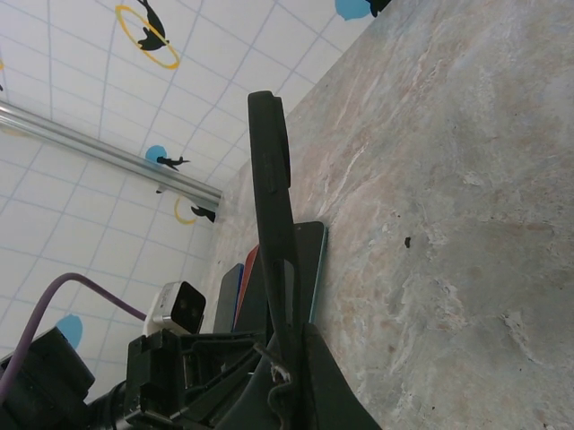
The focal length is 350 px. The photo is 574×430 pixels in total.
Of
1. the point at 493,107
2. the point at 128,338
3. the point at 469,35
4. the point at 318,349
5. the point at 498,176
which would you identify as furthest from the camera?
the point at 128,338

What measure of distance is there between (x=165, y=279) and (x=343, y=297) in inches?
22.10

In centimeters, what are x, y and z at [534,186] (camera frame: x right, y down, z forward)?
(12.5, -1.5, 17.7)

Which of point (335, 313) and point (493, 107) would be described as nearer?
point (493, 107)

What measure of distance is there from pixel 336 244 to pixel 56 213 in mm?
617

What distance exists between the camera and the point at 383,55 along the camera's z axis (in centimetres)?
37.1

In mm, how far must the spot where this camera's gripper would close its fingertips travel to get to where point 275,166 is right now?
51

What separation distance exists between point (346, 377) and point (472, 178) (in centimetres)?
18.7

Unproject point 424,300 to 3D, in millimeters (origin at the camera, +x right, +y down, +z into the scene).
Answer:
(81, 51, 211)

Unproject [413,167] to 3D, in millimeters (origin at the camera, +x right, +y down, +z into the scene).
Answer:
(92, -36, 264)

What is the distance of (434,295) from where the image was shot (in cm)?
20.6

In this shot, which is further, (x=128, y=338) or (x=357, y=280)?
(x=128, y=338)

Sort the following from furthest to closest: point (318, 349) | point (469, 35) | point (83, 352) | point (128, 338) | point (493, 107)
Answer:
point (128, 338), point (83, 352), point (469, 35), point (493, 107), point (318, 349)

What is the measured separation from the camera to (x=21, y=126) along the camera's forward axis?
681 mm

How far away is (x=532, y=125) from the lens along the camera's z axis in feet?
0.625

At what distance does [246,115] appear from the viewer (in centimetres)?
62.6

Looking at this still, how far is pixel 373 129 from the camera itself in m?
0.334

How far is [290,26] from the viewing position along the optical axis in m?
0.469

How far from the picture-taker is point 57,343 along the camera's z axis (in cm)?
28.1

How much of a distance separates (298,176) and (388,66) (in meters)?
0.168

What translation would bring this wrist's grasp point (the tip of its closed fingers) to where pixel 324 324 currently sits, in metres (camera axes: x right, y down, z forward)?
(0.026, 0.055, 0.194)

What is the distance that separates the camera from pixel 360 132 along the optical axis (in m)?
0.352

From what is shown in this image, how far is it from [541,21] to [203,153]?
625mm

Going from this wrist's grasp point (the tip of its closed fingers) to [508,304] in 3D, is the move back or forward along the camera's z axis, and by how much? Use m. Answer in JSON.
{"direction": "forward", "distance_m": 0.073}

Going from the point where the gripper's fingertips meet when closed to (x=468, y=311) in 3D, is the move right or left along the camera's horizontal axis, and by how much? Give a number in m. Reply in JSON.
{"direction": "right", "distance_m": 0.092}

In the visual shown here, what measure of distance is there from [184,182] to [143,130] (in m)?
0.158

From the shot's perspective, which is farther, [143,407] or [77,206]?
[77,206]
